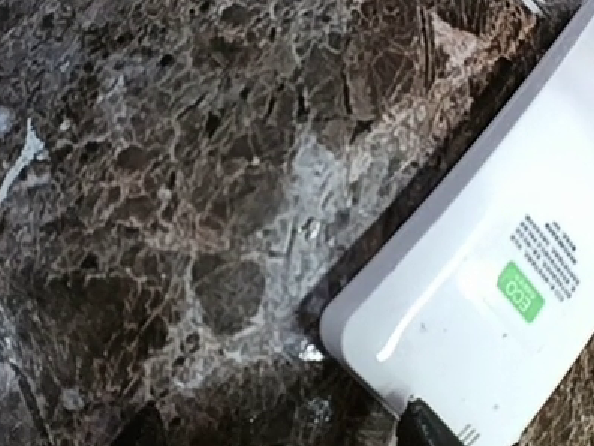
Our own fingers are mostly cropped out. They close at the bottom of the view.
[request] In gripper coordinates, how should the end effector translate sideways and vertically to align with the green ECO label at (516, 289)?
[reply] Right by 5.0 cm / up by 2.0 cm.
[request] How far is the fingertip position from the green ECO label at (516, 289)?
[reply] Approx. 5.7 cm.
